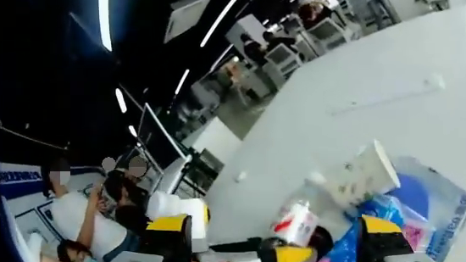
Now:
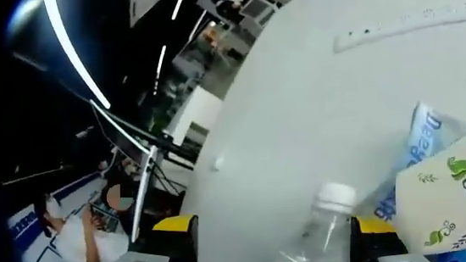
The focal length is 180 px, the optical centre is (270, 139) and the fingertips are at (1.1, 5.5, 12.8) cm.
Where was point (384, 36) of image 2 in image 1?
[368, 104]
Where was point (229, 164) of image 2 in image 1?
[249, 179]
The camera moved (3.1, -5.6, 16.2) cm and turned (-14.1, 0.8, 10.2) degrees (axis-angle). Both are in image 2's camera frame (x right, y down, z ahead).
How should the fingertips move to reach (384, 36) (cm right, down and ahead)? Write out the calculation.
In image 1: (368, 104)
Lens distortion: too large to triangulate
Depth by eye ~ 18.8 cm
Right of the camera ~ 16.4 cm
Down from the camera ~ -14.9 cm
From the fingertips = (right, down, depth) - fingertips = (16.4, -14.9, 18.8) - (1.1, 5.5, 12.8) = (15.3, -20.4, 6.0) cm
Between the fingers? no
